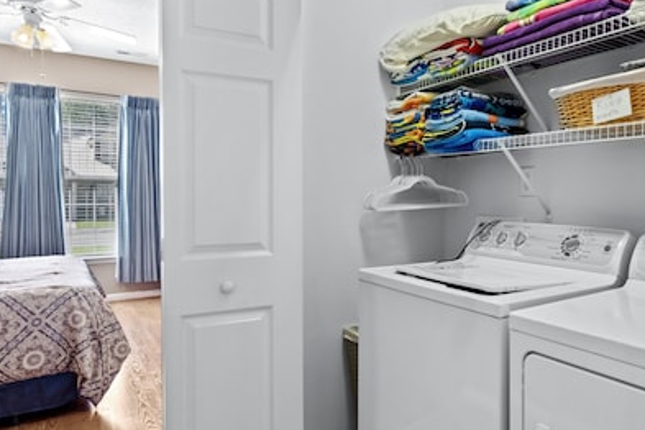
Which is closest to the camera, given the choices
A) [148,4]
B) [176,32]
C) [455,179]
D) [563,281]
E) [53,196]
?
[563,281]

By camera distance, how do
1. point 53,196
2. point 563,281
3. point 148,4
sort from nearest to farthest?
point 563,281 → point 148,4 → point 53,196

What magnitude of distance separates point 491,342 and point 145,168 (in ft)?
18.1

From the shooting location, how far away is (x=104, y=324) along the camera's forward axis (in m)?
3.03

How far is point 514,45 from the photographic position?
161 centimetres

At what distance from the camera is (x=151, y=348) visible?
4.14 metres

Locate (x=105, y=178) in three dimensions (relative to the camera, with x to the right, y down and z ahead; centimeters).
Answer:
(-246, -45, 617)

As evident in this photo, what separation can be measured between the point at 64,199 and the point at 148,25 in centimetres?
227

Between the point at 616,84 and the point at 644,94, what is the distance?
0.08 m

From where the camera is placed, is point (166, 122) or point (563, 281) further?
point (166, 122)

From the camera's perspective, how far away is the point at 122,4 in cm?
428

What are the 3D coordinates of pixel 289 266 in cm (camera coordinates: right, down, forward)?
(-11, 18, 181)

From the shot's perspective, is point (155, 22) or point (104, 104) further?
point (104, 104)

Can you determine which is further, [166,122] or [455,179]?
[455,179]

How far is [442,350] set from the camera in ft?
4.31

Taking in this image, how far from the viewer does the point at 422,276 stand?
1.50 m

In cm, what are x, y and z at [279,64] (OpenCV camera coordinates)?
(-14, -54, 177)

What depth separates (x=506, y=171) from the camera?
198 centimetres

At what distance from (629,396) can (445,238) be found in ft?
5.05

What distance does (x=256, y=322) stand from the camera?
1773 mm

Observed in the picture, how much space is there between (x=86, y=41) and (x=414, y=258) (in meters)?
4.48

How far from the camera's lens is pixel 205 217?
169 centimetres

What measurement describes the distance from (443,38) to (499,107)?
36 cm
